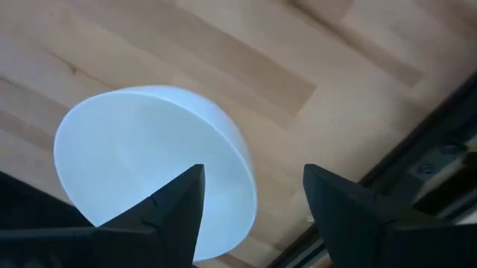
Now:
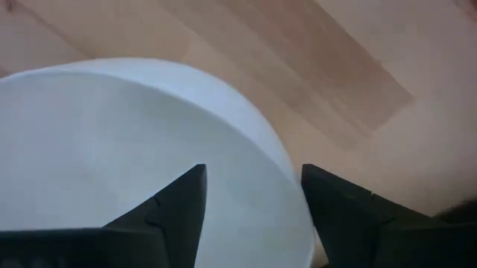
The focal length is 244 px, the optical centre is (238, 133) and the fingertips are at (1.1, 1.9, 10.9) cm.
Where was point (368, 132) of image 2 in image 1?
[294, 116]
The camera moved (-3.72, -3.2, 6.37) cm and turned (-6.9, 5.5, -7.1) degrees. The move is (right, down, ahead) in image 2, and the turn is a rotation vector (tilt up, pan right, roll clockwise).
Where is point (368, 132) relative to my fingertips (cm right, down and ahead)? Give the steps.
In image 1: (294, 116)
Lens distortion: small
With the camera's turn undone = (294, 116) rotated by (6.9, -5.5, 7.1) degrees = (274, 92)
Parallax in x = 274 - 368 = -94 px
Pixels from centre = 274 - 238 = 36 px
Depth = (focal length * move right - pixels from centre * move ahead) / parallax = (244 * (-3.72) - 36 * 6.37) / (-94) = (-907.68 - 229.32) / (-94) = -1137 / (-94) = 12.1 cm
Right of the camera = (x - centre x) * depth / focal length = (368 - 238) * 12.1 / 244 = 6.4 cm
Down from the camera = (y - centre y) * depth / focal length = (132 - 133) * 12.1 / 244 = 0.0 cm
Offset = (right, down, depth) - fingertips = (6.4, 0.0, 12.1) - (1.1, 1.9, 10.9) = (5.3, -1.9, 1.2) cm
Between the fingers? no
